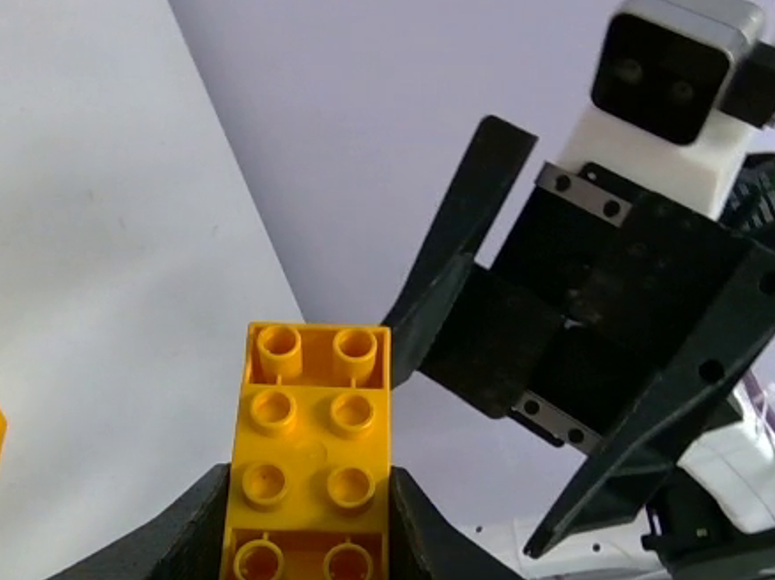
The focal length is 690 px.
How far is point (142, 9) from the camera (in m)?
0.72
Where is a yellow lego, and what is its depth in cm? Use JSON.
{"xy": [308, 497], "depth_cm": 13.1}
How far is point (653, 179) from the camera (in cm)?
24.7
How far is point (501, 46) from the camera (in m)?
0.74
